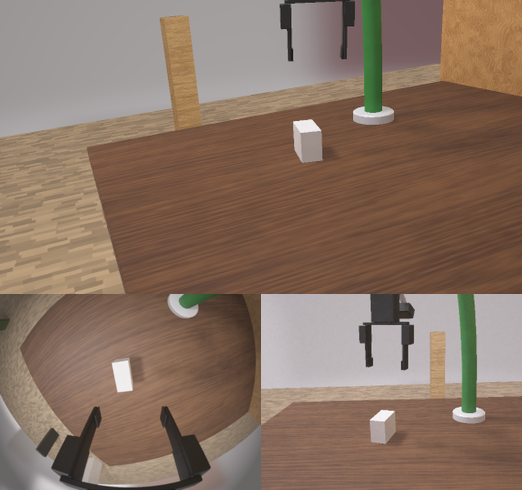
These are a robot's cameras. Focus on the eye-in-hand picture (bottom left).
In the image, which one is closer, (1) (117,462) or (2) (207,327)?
(2) (207,327)

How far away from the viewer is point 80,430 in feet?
1.346

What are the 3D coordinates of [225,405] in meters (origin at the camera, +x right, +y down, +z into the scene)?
(0.434, 0.060, 0.335)

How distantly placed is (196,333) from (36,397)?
240.1cm

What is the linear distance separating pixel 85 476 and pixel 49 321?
275.1cm

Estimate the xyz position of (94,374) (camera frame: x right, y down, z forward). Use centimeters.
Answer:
(-10.7, -5.3, 29.8)

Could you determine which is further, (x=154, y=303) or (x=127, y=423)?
(x=127, y=423)

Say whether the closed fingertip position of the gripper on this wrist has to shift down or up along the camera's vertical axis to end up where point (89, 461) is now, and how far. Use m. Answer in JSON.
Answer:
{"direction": "down", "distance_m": 1.731}

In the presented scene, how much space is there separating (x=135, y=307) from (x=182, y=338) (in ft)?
0.511

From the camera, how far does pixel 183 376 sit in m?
0.291

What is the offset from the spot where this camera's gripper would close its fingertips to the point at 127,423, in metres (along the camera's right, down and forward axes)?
(-0.012, 0.090, 0.241)

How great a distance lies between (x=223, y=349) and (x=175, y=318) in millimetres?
206

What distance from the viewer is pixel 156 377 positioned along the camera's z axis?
0.977ft

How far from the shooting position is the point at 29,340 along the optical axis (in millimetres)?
236

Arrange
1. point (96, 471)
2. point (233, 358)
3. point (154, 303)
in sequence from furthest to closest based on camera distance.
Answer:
1. point (96, 471)
2. point (233, 358)
3. point (154, 303)

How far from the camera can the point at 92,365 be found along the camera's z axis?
28.7cm

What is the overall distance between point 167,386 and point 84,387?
266mm

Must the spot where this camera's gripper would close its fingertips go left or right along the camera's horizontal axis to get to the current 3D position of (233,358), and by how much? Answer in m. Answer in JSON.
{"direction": "right", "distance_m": 0.389}

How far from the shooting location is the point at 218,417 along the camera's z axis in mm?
364

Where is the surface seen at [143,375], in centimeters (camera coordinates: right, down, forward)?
(3.6, -4.8, 29.6)

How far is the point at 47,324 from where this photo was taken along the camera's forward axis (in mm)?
219

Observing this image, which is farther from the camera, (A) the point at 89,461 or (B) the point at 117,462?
(A) the point at 89,461

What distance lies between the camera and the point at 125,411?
35.3cm

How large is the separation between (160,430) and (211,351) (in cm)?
35.1

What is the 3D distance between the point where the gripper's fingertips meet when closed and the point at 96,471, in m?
2.813

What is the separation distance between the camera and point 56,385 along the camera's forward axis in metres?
0.318

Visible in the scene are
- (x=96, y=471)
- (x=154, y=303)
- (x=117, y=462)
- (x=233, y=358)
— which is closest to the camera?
(x=154, y=303)
